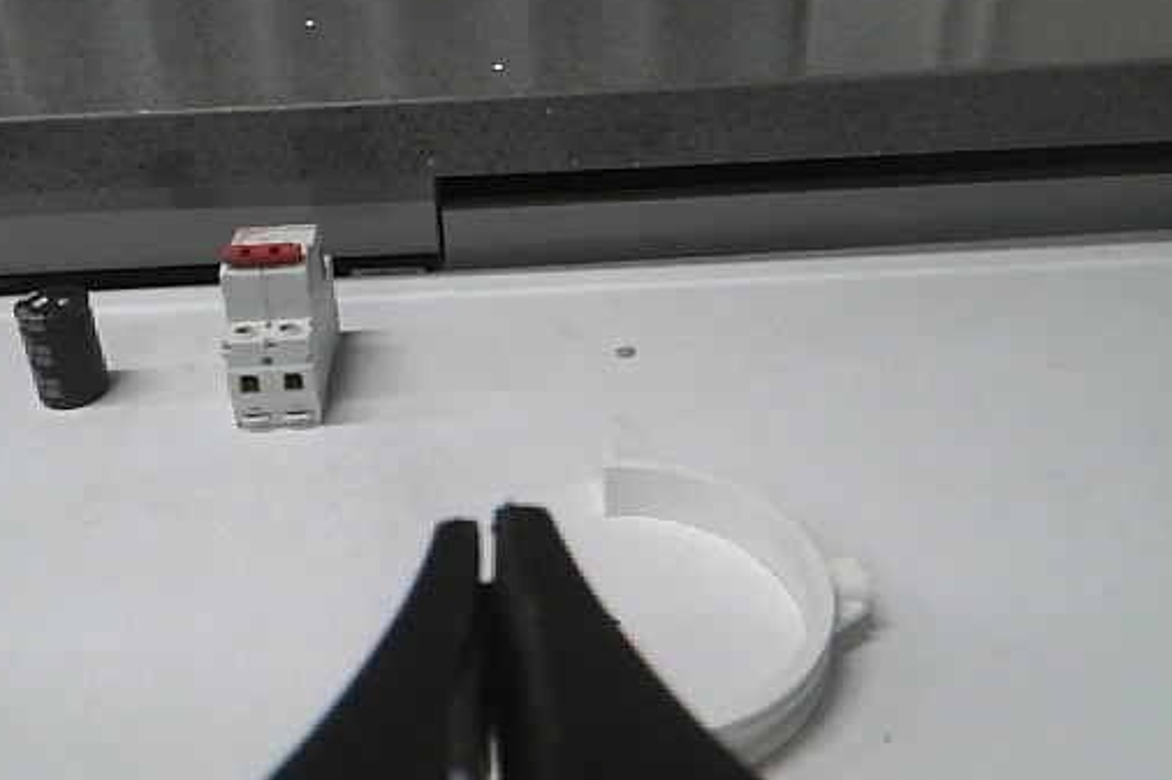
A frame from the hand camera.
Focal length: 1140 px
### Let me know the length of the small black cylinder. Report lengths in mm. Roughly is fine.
About 53 millimeters.

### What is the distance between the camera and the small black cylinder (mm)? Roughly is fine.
I'd say 475 millimeters.

